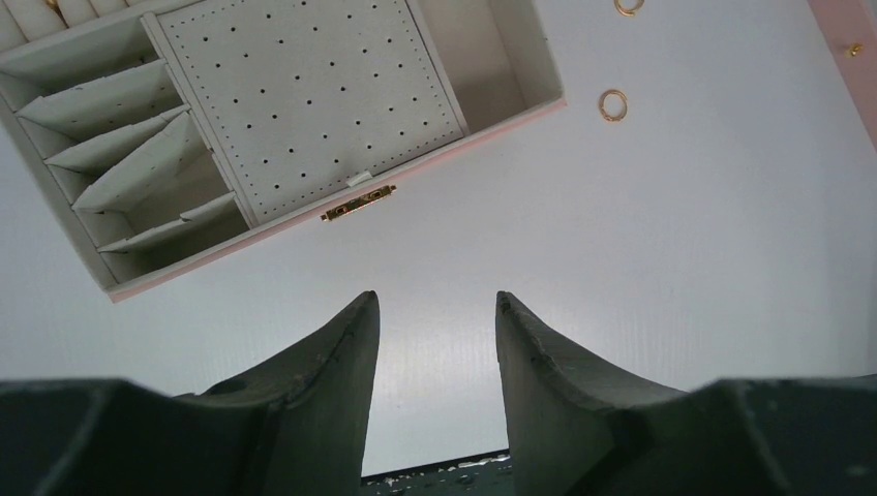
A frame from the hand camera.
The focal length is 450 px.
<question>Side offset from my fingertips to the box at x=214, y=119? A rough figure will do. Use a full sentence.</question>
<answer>The side-to-side move that centers the gripper on the box at x=214, y=119 is 9 centimeters left.</answer>
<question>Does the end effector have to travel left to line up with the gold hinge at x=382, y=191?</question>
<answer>Yes</answer>
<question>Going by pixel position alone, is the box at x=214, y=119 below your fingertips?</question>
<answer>No.</answer>
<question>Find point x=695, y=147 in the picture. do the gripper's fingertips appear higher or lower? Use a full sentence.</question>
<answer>In the picture, the gripper's fingertips appear lower than point x=695, y=147.</answer>
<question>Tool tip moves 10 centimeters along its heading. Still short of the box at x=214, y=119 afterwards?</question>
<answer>No</answer>
